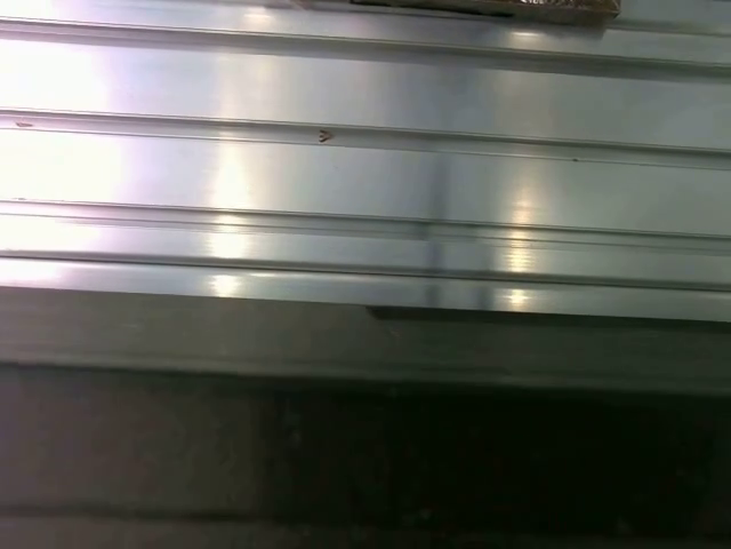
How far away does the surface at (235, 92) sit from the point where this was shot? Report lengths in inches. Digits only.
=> 8.0
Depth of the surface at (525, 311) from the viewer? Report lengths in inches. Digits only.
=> 8.5
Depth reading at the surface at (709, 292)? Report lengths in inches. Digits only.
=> 8.5
